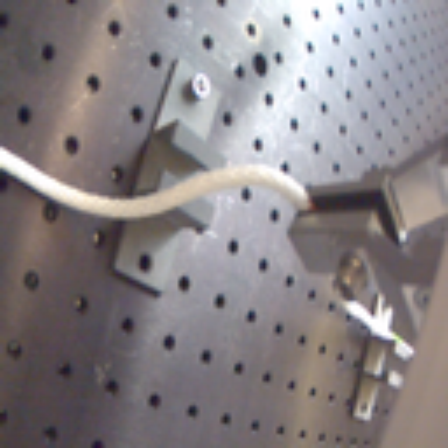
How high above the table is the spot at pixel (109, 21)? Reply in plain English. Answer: The spot at pixel (109, 21) is 0.0 centimeters above the table.
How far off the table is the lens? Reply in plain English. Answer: The lens's height over the table is 17.1 centimeters.
